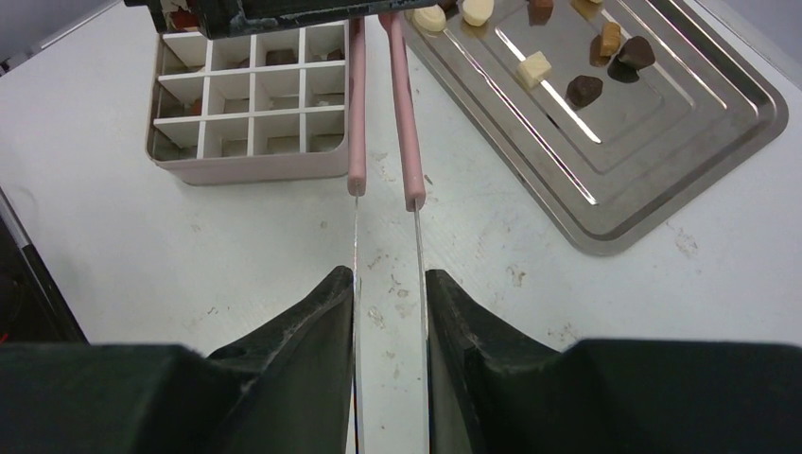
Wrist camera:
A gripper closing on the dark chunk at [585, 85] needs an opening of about 0.032 meters.
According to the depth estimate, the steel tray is 0.399 meters from the camera.
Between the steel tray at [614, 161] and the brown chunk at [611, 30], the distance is 0.137 meters.
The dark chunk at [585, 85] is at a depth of 0.403 meters.
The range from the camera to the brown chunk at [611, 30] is 0.414 meters.
